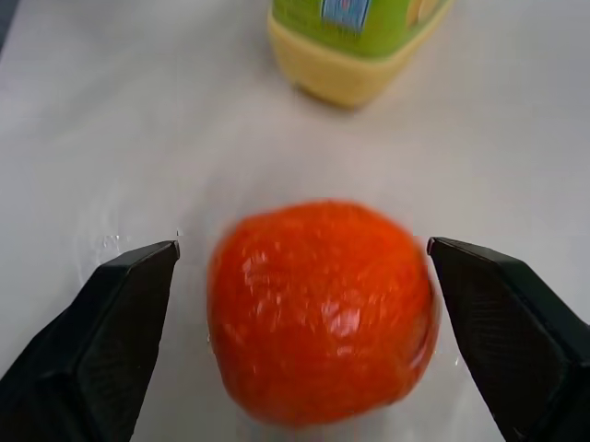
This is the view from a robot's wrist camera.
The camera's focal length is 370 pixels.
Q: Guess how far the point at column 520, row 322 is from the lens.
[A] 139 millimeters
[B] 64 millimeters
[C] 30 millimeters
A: [B] 64 millimeters
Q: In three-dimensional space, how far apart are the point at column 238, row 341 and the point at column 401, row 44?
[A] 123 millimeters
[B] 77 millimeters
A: [A] 123 millimeters
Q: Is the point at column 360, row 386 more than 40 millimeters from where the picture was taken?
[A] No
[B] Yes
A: [B] Yes
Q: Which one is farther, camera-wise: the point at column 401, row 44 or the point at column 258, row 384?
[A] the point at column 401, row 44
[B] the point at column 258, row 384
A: [A] the point at column 401, row 44
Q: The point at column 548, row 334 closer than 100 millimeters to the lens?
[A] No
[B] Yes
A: [B] Yes
